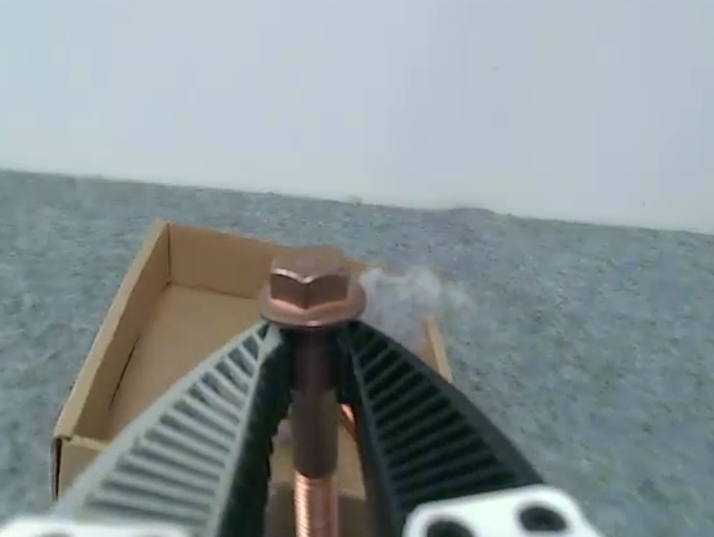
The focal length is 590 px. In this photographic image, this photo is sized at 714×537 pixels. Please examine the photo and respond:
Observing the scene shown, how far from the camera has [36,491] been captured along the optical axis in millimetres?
212

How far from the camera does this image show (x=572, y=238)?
524mm

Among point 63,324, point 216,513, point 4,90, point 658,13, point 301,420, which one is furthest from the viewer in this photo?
point 658,13

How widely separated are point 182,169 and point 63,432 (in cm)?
27.0

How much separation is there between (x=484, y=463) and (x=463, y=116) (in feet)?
1.365

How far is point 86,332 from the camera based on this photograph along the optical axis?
11.15 inches

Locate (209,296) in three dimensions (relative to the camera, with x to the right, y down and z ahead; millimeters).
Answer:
(-80, 15, 322)

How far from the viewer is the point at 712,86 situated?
0.522 meters

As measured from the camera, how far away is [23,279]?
304 mm

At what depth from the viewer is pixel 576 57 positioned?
0.465 meters

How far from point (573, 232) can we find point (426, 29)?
233mm

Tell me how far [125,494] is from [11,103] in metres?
0.363

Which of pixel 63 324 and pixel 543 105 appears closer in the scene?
pixel 63 324

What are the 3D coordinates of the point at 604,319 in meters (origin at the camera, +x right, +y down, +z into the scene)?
(0.174, 0.036, 0.417)

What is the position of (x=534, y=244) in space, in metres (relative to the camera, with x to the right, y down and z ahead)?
(0.148, -0.020, 0.493)

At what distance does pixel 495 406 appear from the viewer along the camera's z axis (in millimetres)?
308

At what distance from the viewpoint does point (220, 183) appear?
437 mm

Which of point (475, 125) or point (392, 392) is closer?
point (392, 392)

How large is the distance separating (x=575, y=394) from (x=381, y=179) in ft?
0.741

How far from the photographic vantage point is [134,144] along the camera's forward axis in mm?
402

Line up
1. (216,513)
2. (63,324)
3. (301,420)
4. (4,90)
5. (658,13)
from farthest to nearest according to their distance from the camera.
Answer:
(658,13) → (4,90) → (63,324) → (301,420) → (216,513)

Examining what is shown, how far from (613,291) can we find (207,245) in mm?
314

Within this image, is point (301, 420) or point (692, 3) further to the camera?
point (692, 3)
